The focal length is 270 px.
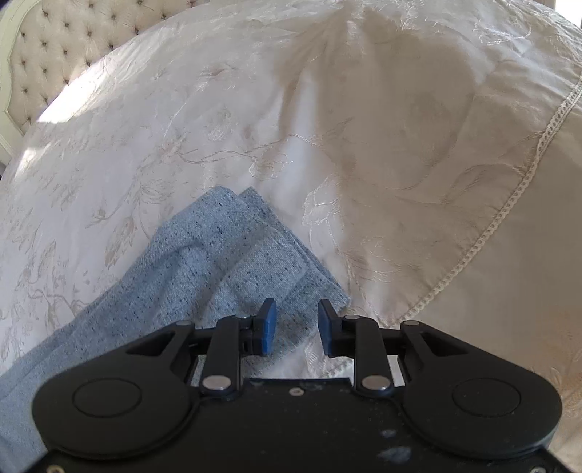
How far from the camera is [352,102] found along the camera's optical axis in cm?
24.2

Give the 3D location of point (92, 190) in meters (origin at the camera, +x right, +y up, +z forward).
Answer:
(-0.322, 0.074, 0.328)

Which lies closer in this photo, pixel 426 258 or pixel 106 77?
pixel 426 258

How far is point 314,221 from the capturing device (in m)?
0.22

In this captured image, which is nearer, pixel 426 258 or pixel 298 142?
pixel 426 258

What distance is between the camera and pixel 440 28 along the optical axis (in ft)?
0.56

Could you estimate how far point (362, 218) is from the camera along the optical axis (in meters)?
0.21

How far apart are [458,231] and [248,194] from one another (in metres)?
0.18

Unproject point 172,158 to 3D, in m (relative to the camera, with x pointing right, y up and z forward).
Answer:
(-0.162, 0.102, 0.308)

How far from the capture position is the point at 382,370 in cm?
6.0

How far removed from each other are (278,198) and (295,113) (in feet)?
0.37

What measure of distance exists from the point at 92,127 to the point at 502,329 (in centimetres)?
88.3

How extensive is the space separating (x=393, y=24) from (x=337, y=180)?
0.19 meters

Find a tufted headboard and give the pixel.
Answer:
[54, 47]

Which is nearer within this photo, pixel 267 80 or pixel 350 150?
pixel 350 150

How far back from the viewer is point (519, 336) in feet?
0.38

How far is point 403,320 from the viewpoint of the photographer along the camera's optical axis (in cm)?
16.5

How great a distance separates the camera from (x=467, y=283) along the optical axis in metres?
0.15
